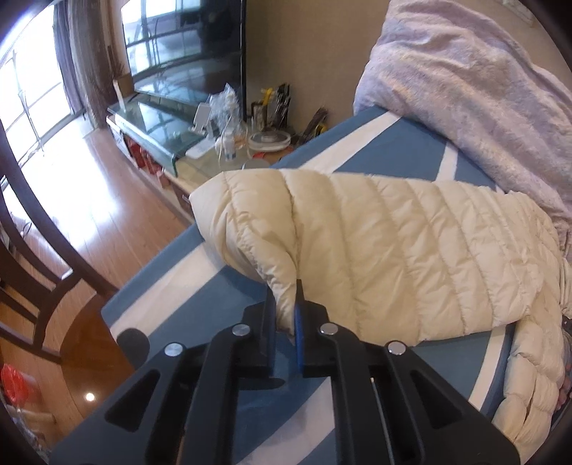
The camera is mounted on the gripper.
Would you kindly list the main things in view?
There is a cream quilted jacket, a striped bed, a pale patterned blanket, a TV on a glass-topped stand with small items, part of a dark wooden chair, a wooden floor, a curtained window and a black gripper.
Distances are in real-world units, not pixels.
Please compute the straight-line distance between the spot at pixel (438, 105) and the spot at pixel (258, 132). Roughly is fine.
Going straight from the spot at pixel (438, 105) to the spot at pixel (258, 132) covers 58 centimetres.
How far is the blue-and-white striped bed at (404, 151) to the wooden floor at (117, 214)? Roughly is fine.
Going straight from the blue-and-white striped bed at (404, 151) to the wooden floor at (117, 214) covers 154 centimetres.
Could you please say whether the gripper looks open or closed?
The gripper looks closed, or very nearly so, with its two black fingers side by side at the jacket's edge.
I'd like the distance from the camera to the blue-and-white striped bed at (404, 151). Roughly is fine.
The z-distance from the camera to the blue-and-white striped bed at (404, 151) is 26 centimetres.
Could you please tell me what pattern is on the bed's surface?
Wide blue and white stripes
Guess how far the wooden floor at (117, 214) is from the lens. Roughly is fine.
The range from the camera to the wooden floor at (117, 214) is 114 centimetres.
